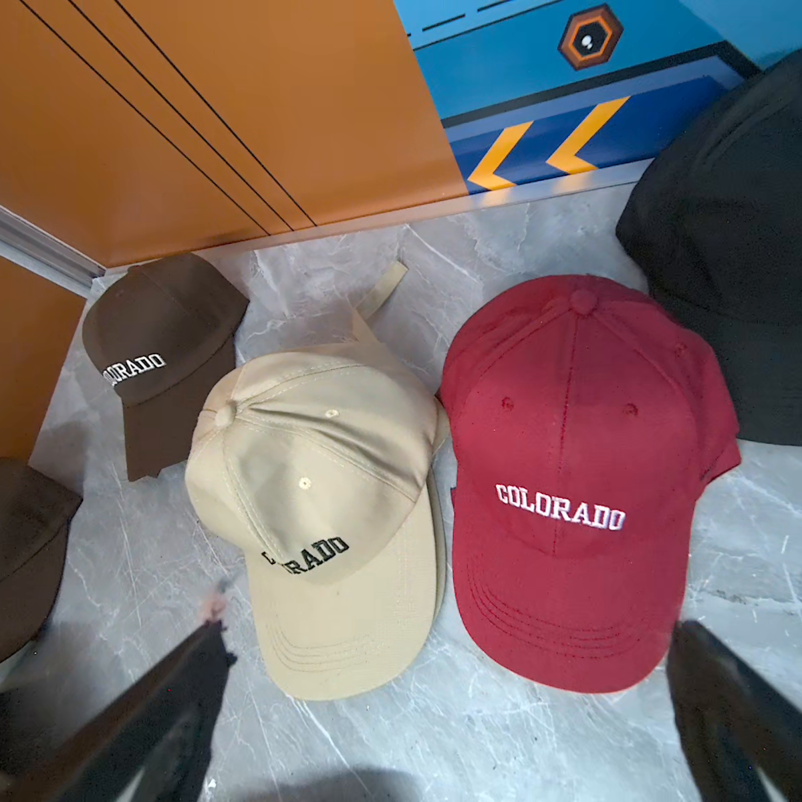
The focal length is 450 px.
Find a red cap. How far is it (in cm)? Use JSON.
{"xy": [583, 393], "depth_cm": 25.2}
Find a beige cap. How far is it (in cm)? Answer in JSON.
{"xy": [321, 432], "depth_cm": 31.7}
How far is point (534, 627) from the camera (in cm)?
29.3
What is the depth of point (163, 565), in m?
0.463
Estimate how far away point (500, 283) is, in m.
0.435
